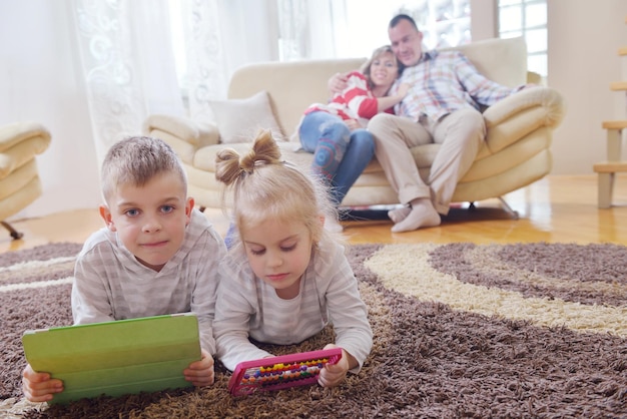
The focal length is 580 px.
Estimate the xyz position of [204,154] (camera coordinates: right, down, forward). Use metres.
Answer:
(-0.55, -0.28, 2.90)

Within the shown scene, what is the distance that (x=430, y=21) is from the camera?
15.0 ft

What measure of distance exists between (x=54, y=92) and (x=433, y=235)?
2.64m

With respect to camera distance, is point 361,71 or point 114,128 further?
point 114,128

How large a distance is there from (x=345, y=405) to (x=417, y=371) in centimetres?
18

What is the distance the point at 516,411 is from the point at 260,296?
50cm

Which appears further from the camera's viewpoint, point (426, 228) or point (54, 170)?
point (54, 170)

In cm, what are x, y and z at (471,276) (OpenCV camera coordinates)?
(44, 19, 161)

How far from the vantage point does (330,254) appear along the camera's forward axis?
3.60 feet

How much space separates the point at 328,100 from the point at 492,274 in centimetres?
172

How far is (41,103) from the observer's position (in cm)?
363

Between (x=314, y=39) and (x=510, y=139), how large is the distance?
237 centimetres

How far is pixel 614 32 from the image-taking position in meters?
3.94

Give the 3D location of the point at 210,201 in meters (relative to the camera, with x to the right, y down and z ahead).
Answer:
(-0.52, -0.04, 2.92)

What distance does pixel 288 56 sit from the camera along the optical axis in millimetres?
4492

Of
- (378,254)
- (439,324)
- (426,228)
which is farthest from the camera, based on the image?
(426,228)

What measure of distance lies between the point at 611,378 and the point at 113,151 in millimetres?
955

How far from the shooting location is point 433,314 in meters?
1.29

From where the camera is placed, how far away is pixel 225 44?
4.16 meters

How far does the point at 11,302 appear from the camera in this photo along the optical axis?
1594 mm

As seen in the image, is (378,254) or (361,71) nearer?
(378,254)

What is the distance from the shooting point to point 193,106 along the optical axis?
3969 mm

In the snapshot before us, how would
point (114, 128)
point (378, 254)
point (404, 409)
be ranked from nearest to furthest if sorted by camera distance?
point (404, 409), point (378, 254), point (114, 128)
